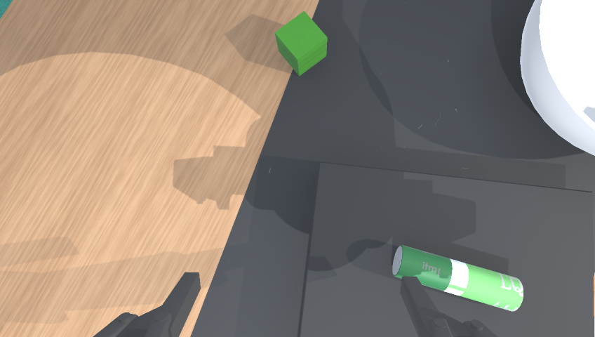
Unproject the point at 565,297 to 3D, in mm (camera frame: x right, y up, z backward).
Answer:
(153, -74, -191)

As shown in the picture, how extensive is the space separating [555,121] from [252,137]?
0.189 m

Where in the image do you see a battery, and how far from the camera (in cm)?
(459,278), 17.9 cm

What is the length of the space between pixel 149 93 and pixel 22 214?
128 millimetres

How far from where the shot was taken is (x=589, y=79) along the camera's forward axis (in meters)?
0.234

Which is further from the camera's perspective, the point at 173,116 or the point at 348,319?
the point at 173,116

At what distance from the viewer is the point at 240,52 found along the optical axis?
258mm

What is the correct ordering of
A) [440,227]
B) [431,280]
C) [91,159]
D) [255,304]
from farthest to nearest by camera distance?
[91,159]
[255,304]
[440,227]
[431,280]

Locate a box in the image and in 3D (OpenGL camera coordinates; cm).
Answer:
[452,228], at (9.3, -3.6, -20.1)

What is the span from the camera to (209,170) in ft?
0.800

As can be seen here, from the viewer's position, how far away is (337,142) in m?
0.241

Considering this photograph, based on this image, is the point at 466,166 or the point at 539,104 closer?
the point at 539,104

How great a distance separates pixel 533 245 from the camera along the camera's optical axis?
196mm

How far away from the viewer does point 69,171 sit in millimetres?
250

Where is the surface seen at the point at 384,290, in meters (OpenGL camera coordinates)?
(0.051, -0.072, -0.197)

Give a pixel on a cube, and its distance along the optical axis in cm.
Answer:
(302, 43), 22.8 cm

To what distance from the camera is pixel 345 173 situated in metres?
0.210

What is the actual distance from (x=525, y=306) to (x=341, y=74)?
0.616 ft

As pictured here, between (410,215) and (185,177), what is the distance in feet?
0.516

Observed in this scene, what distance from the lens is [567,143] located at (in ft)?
0.760
